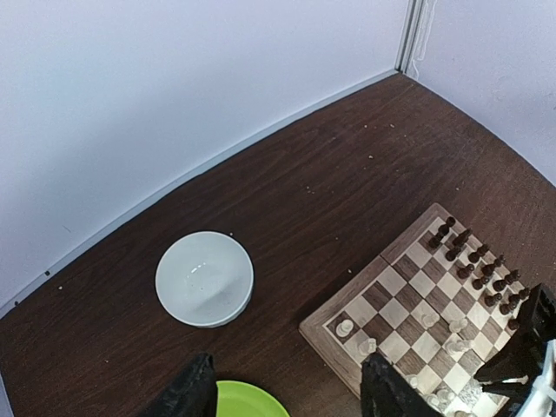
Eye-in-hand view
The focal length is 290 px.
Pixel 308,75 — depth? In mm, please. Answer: 539
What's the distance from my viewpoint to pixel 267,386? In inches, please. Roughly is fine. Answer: 12
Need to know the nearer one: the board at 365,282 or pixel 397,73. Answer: board at 365,282
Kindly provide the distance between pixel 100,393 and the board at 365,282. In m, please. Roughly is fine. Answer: 0.39
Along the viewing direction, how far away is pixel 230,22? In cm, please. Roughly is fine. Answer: 36
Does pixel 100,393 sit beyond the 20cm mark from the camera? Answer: Yes
